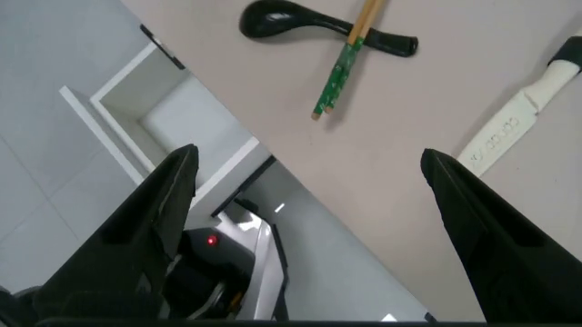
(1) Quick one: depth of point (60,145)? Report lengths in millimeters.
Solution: About 1136 mm.
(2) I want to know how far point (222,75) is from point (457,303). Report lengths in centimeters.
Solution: About 27.0 cm.
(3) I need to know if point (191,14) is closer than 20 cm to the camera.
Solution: No.
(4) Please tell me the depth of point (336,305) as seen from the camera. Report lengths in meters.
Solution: About 0.989 m.
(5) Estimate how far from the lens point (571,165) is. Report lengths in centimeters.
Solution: About 22.1 cm.
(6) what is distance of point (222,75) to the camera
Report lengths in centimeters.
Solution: About 27.1 cm.
